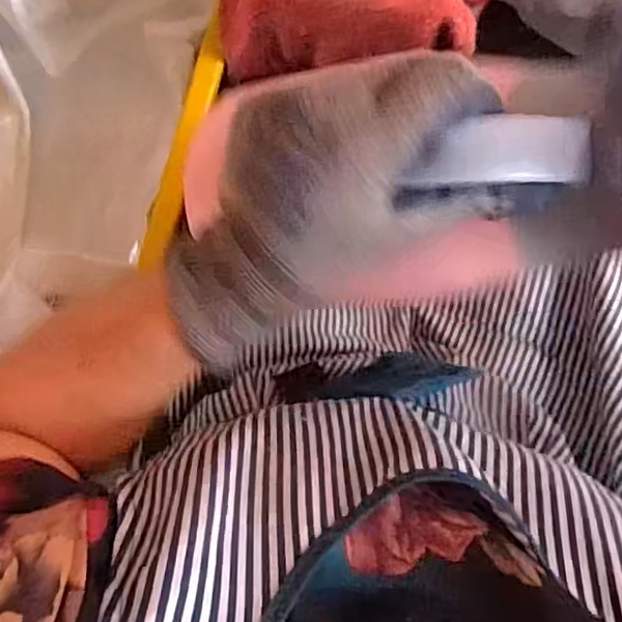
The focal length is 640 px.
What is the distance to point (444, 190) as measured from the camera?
24.2 centimetres

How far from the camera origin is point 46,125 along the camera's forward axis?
83.7 cm

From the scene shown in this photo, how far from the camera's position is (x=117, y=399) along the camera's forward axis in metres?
0.303

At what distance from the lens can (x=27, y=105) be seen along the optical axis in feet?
2.677

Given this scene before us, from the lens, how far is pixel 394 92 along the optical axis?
0.717 ft

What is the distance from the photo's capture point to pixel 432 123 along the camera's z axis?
218 millimetres

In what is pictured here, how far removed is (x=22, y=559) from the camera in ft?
0.636

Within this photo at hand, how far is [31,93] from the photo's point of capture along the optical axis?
809mm

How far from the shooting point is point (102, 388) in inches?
11.68
